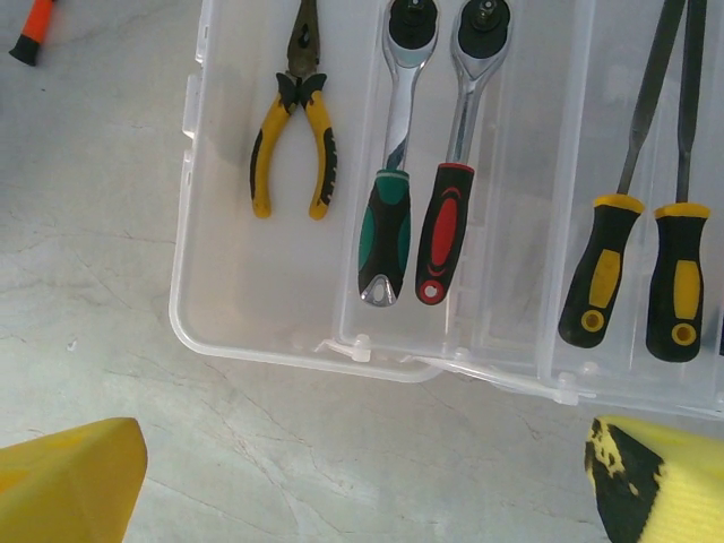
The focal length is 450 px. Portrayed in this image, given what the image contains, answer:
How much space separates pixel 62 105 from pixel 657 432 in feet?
1.302

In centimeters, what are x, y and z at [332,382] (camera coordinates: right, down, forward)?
(-1.7, 7.5, 30.4)

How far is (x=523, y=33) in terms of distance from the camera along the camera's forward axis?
29.0 cm

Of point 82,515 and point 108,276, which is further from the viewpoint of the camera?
point 108,276

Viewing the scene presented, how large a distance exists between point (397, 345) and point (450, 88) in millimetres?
182

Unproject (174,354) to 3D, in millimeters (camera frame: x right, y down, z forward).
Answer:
(-130, 58, 316)

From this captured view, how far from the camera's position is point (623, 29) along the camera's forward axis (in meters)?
0.283

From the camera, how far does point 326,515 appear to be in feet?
1.000

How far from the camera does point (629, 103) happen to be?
0.925ft

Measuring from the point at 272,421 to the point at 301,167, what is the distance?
17.6 cm

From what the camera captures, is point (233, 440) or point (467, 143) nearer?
point (467, 143)

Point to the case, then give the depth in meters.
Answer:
[182, 311], 0.242 meters

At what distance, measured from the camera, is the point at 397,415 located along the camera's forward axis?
29.9cm

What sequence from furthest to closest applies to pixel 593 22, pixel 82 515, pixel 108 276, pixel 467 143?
pixel 108 276, pixel 593 22, pixel 467 143, pixel 82 515

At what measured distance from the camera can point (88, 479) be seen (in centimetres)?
7.6

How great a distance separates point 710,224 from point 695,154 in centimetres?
2.8

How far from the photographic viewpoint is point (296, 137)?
0.989 feet

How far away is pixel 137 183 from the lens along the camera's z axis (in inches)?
12.56
